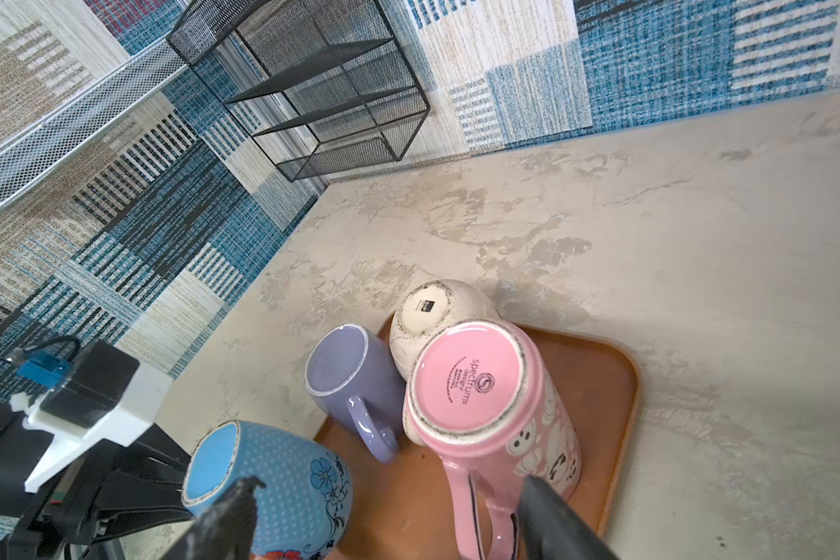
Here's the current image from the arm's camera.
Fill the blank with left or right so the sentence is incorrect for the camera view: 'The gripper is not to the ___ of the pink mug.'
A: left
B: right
A
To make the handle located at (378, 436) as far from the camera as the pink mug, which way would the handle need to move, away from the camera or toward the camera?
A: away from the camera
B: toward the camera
B
